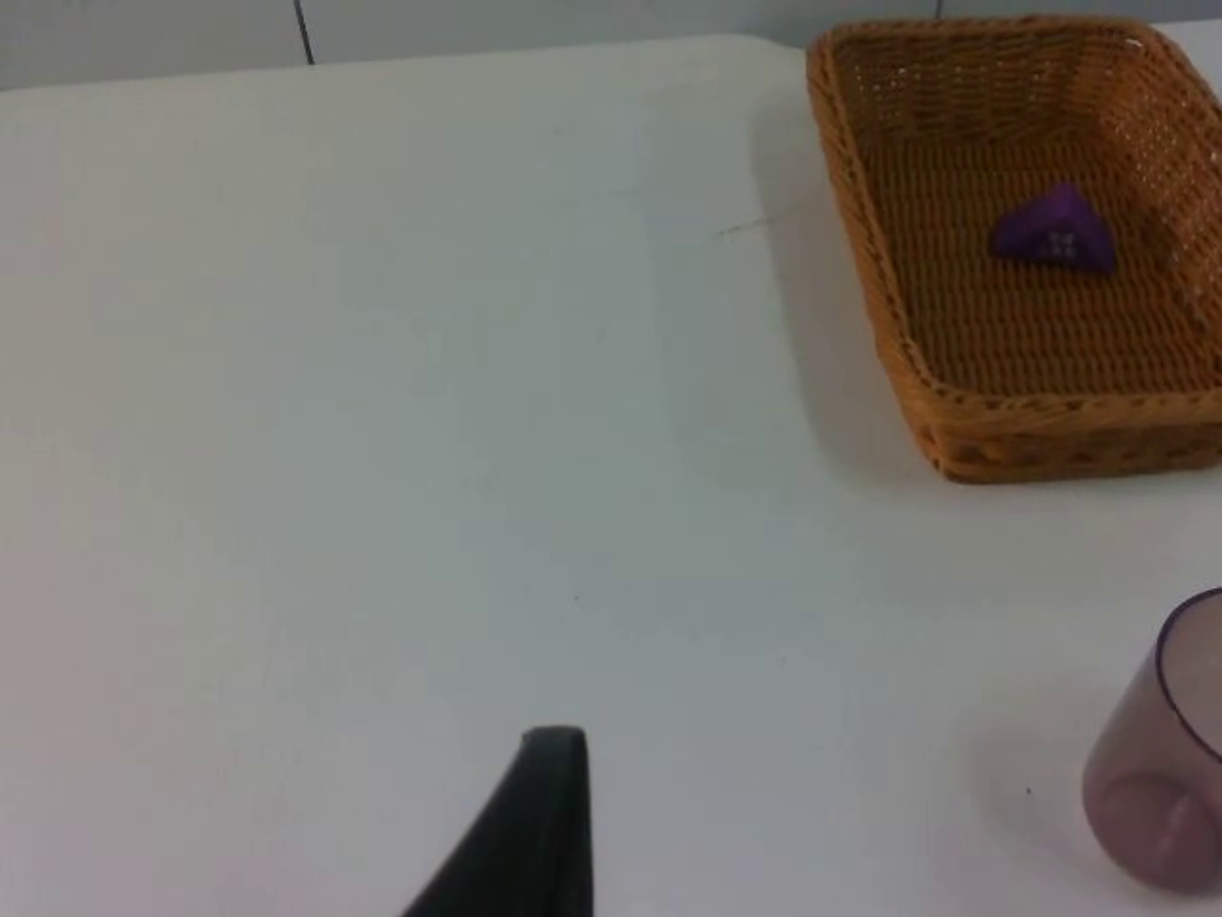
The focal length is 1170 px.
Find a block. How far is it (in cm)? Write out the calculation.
Position in the image: (1053, 232)
Edge pixels: (1003, 215), (1112, 233)
Apparent size = √((1112 - 1003)² + (233 - 215)²) = 110 px
Actual size ≈ 5.3 cm
Distance from the camera = focal length · actual size / apparent size = 1170 · 5.3 / 110 = 56.4 cm
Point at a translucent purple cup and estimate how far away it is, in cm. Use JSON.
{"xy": [1169, 774], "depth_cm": 35.3}
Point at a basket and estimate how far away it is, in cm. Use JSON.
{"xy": [871, 232], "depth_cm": 53.9}
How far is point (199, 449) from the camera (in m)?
0.533
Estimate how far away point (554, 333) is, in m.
0.584
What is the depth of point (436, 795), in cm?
42.4
